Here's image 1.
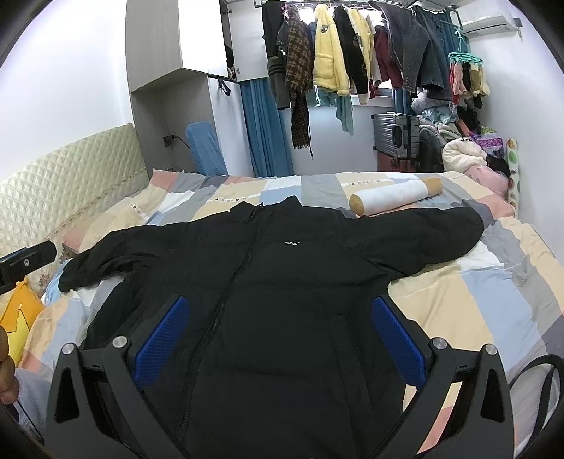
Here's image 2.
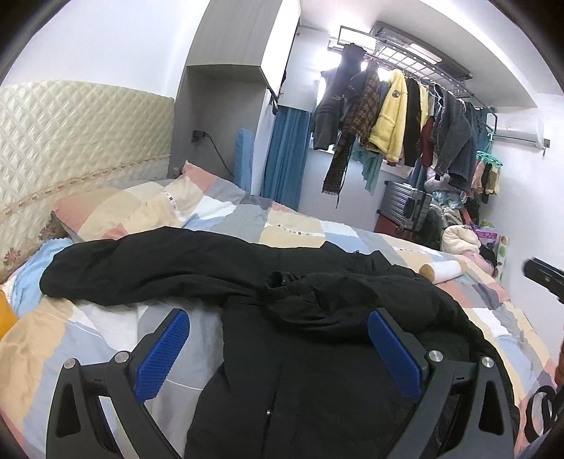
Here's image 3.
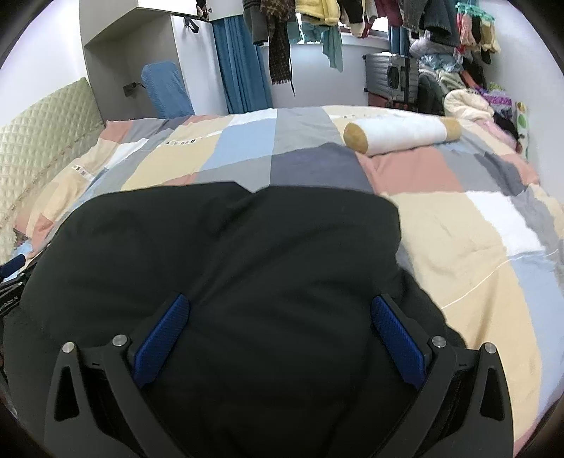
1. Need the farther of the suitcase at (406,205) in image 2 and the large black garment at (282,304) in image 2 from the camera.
suitcase
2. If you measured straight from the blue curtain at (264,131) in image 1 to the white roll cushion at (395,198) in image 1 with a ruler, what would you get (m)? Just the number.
1.86
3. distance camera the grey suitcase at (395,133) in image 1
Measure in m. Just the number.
1.58
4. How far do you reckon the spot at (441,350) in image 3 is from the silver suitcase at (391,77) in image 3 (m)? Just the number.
1.82
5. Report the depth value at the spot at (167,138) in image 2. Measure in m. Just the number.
0.97
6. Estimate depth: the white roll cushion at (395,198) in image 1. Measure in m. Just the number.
0.62
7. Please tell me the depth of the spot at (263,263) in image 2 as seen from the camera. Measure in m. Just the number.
0.47
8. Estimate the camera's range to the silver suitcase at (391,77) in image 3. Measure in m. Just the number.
1.16
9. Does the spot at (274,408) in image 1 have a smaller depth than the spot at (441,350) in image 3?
no
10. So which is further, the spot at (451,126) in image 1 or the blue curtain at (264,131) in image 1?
blue curtain at (264,131) in image 1
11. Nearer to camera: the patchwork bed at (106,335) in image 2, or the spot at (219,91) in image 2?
patchwork bed at (106,335) in image 2
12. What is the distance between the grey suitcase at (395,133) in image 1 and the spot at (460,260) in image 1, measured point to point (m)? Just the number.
1.59
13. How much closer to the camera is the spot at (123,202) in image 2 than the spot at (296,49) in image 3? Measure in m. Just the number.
0.96
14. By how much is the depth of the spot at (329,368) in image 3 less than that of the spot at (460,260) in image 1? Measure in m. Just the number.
0.31
